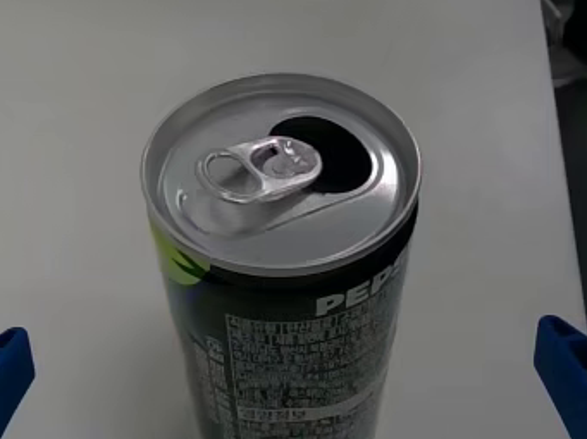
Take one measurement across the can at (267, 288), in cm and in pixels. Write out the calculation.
Real size ≈ 4.8 cm
Endpoints: (173, 311), (407, 255)
Apparent size = √((407 − 173)² + (311 − 255)²) = 241 px
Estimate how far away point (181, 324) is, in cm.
13.7
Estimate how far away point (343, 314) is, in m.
0.121
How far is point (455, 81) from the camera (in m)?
0.310
